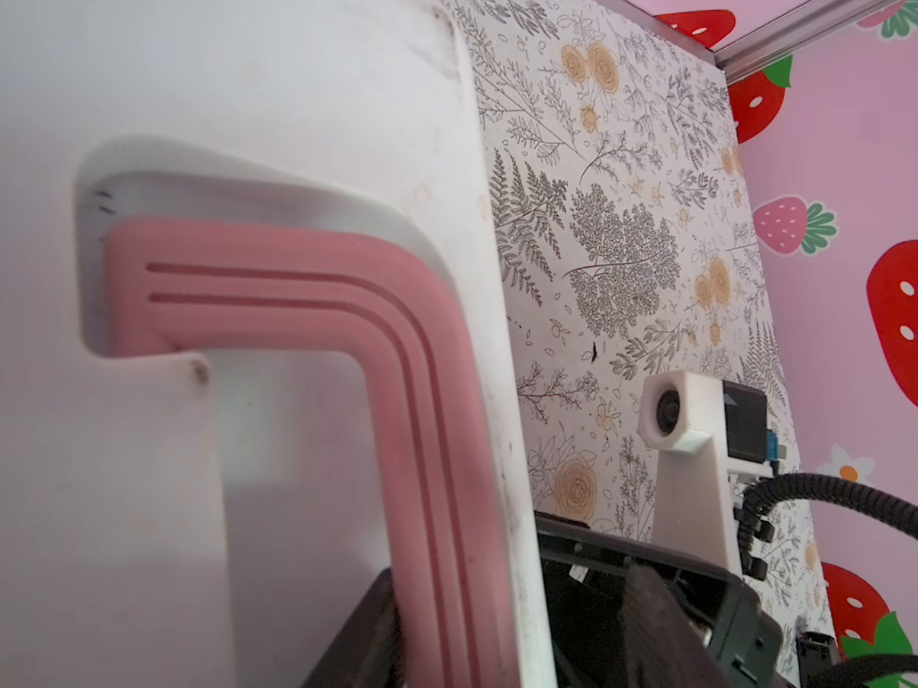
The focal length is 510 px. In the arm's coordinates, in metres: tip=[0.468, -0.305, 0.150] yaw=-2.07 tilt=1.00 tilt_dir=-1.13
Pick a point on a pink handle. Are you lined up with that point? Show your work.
Pink handle: pixel (207, 284)
Where the gripper would land if lowered straight down: (492, 592)
Error right in the picture: about -0.054 m
Error up in the picture: about 0.047 m
Picture right, in the arm's axes = (cos(yaw), sin(yaw)) = (cos(-2.07), sin(-2.07)) = (-0.479, -0.878)
Picture up, in the arm's axes = (-sin(yaw), cos(yaw)) = (0.878, -0.479)
Move = error right * picture right + error up * picture up = -0.054 * (-0.479, -0.878) + 0.047 * (0.878, -0.479) = (0.067, 0.025) m
Goal = tip + move = (0.468, -0.305) + (0.067, 0.025) = (0.535, -0.280) m
Length of the move = sqrt(0.067^2 + 0.025^2) = 0.072 m
Lined up (within 0.02 m)? 0.072 >= 0.02, so no
